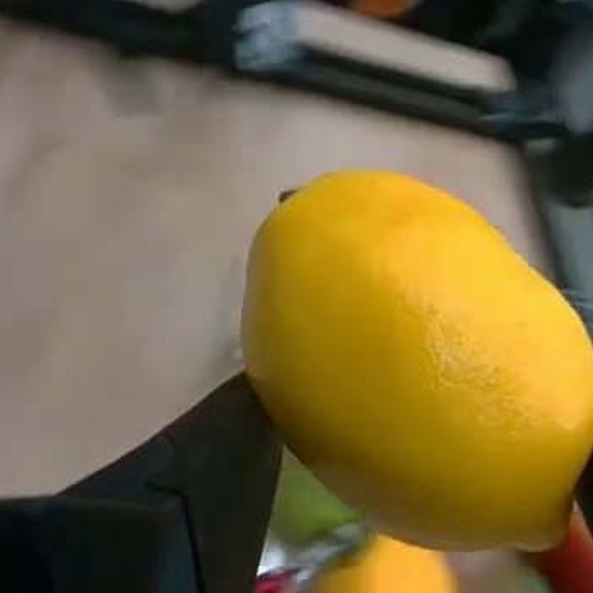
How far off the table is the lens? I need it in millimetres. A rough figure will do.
378 millimeters
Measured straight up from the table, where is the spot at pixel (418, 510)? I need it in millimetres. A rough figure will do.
299 millimeters
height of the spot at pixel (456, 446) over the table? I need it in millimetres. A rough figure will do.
309 millimeters
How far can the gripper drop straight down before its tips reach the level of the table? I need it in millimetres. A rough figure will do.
286 millimeters
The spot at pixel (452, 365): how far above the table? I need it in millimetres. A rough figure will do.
315 millimeters
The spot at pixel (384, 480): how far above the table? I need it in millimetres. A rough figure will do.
300 millimeters
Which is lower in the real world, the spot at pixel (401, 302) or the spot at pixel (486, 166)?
The spot at pixel (486, 166)
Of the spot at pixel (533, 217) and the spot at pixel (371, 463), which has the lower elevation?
The spot at pixel (533, 217)
